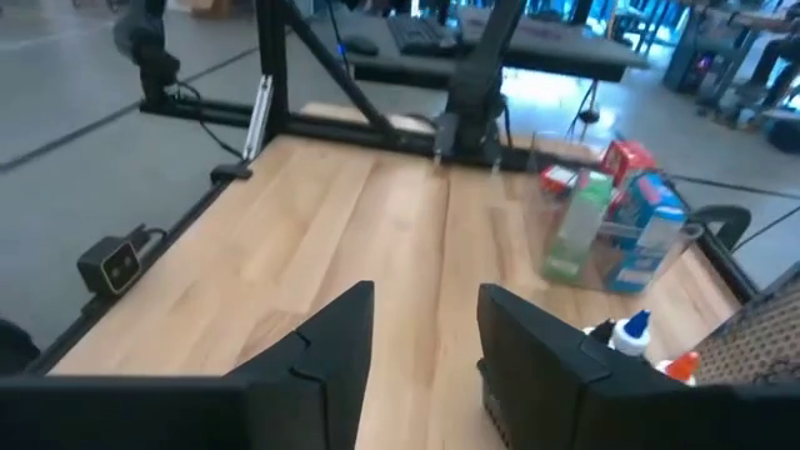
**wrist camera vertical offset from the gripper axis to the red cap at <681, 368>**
0.140 metres down

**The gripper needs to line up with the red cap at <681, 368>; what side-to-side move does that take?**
0.194 metres to the right

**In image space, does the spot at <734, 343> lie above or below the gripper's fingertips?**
below

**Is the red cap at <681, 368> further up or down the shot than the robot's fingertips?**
down

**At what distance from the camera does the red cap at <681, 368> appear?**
about 0.288 metres

